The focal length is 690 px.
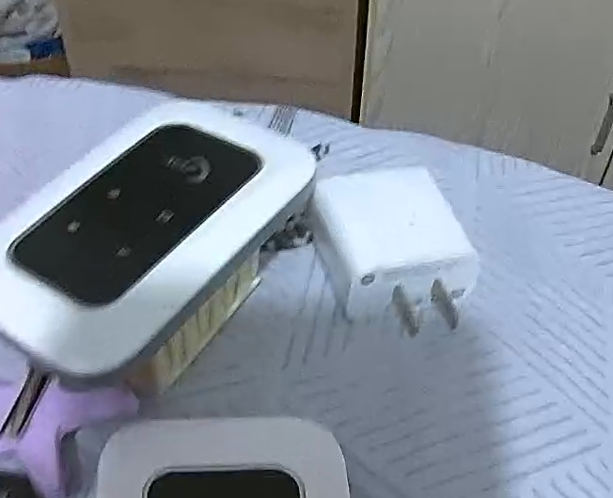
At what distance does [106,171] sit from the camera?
0.620ft

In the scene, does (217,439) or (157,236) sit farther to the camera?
(157,236)

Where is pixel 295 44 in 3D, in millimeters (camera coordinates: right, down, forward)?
(-11, -299, 991)

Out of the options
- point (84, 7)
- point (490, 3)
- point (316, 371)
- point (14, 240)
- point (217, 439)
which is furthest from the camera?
point (84, 7)

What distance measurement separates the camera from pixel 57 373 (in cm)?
14.7

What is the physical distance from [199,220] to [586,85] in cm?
88.7

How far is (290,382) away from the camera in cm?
18.9

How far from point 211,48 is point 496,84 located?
414 mm

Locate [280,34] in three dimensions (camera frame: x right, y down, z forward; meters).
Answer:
(-0.031, -0.313, 0.983)

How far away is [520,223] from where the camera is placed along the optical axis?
0.795 ft

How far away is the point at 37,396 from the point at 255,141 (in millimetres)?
94

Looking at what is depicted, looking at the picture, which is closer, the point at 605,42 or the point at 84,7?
the point at 605,42

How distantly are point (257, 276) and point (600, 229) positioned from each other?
0.428ft

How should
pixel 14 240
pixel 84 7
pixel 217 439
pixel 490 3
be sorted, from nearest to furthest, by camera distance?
pixel 217 439 < pixel 14 240 < pixel 490 3 < pixel 84 7

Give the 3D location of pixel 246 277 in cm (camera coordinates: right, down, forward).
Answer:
(-1.7, 0.8, 20.1)

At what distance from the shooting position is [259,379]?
0.188 m

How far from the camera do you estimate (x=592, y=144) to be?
39.00 inches

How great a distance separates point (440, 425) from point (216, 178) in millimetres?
90

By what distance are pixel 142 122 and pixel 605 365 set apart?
0.521 feet

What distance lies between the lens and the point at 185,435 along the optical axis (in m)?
0.135

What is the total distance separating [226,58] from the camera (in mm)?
1026

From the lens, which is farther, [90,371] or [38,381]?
[38,381]

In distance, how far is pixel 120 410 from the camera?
0.573 ft
